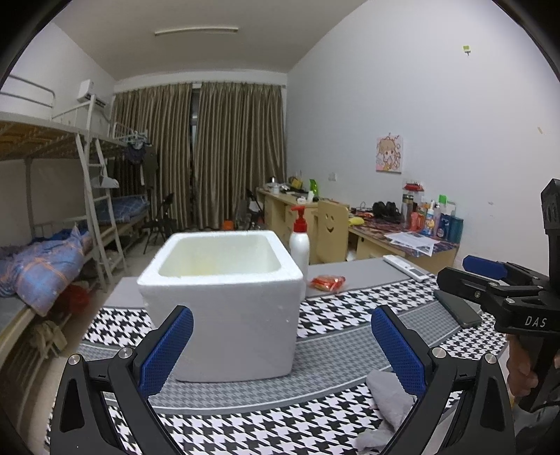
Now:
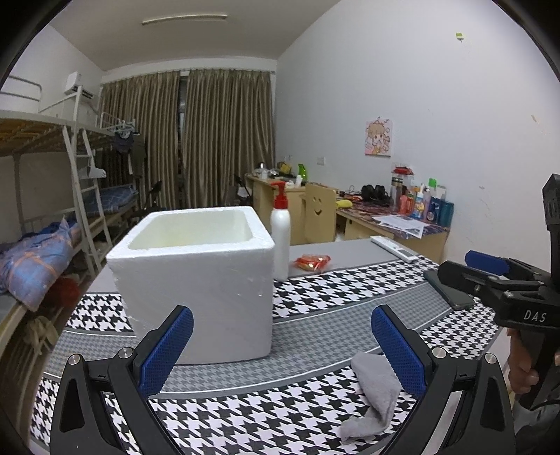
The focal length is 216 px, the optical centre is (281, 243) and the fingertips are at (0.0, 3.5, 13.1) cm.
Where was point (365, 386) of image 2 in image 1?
[379, 401]
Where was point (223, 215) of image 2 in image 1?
[247, 240]
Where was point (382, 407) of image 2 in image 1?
[395, 420]
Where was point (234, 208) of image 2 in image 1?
[257, 233]
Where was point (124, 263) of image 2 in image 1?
[156, 290]
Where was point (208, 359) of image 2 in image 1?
[231, 377]
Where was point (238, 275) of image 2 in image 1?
[268, 304]
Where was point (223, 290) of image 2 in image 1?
[253, 316]
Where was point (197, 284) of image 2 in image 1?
[229, 311]
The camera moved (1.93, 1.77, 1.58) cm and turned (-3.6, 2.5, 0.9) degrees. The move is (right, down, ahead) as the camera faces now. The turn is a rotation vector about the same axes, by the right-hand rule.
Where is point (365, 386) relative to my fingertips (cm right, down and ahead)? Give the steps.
In image 1: (379, 401)
Lens distortion: too large to triangulate
Depth by eye ≈ 19.5 cm
Right of the camera ≈ 9.5 cm
Down from the camera ≈ 16.4 cm
Offset = (right, down, depth) - fingertips = (9.5, 16.4, 19.5) - (0.0, 3.5, 13.1) = (9.5, 12.9, 6.4) cm
Between the fingers? no
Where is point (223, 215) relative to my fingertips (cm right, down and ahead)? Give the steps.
In image 1: (247, 240)
Lens distortion: too large to triangulate
Depth by eye ≈ 33.4 cm
Right of the camera ≈ -9.3 cm
Down from the camera ≈ -4.5 cm
Offset = (right, down, depth) - fingertips = (-9.3, -4.5, 33.4) - (0.0, 3.5, 13.1) = (-9.3, -8.0, 20.3) cm
Between the fingers? no
